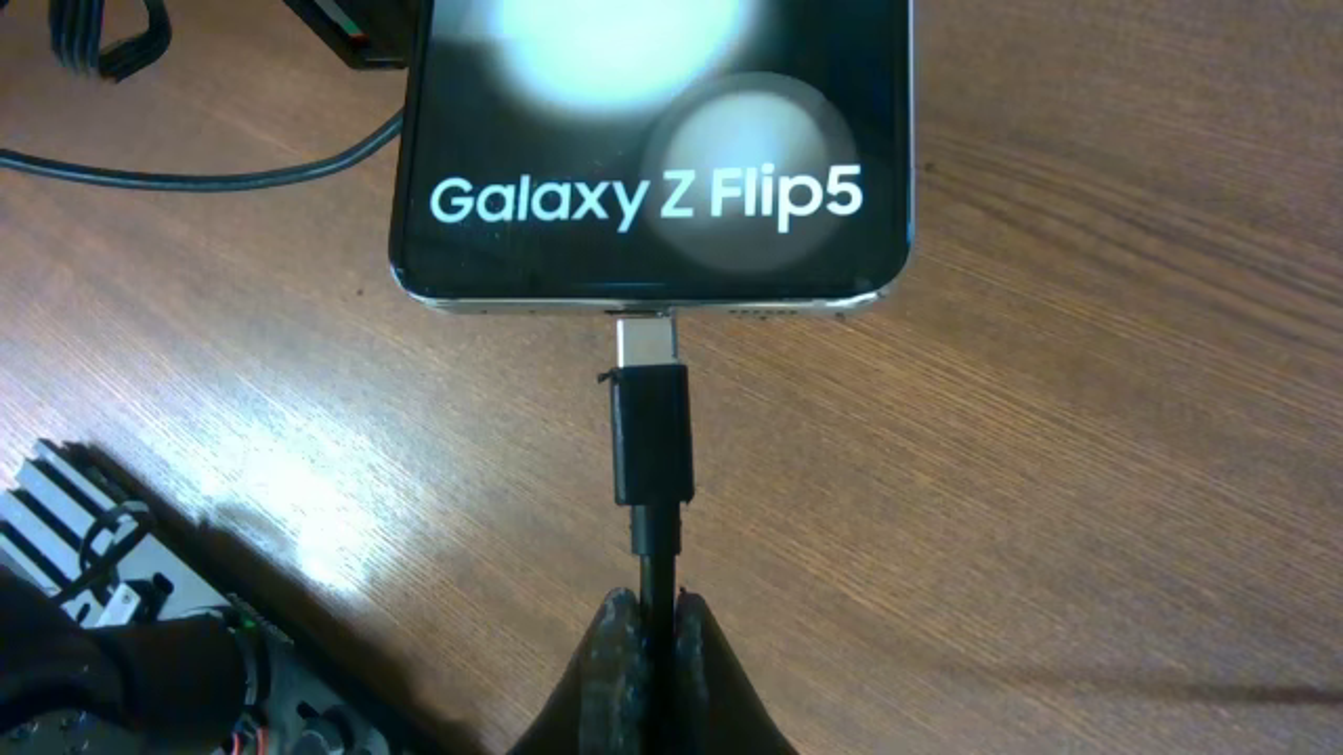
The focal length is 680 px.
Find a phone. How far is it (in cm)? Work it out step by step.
Pixel: (659, 143)
Edge pixels: (401, 157), (911, 157)
Apparent size = 911 - 401 = 510 px
Actual size ≈ 6.4 cm
Distance = focal length × actual size / apparent size = 680 × 6.4 / 510 = 8.5 cm
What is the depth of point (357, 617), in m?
0.336
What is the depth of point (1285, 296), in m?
0.267
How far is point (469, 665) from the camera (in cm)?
31.6
